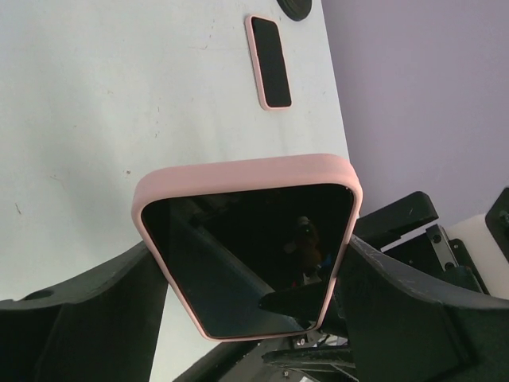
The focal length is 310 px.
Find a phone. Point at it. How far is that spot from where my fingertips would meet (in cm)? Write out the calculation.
Where the fingertips would meet: pixel (253, 230), depth ≈ 14.9 cm
Phone: pixel (270, 60), depth ≈ 51.3 cm
Forward = object depth - fingertip depth = 51.3 - 14.9 = 36.4 cm
Right of the fingertips ≈ 2.3 cm
Down from the fingertips ≈ -23.9 cm
Straight-line distance = sqrt(forward^2 + right^2 + down^2) = sqrt(36.4^2 + 2.3^2 + (-23.9)^2) = 43.6 cm
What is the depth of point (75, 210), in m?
0.299
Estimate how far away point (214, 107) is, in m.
0.434
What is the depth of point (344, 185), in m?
0.097
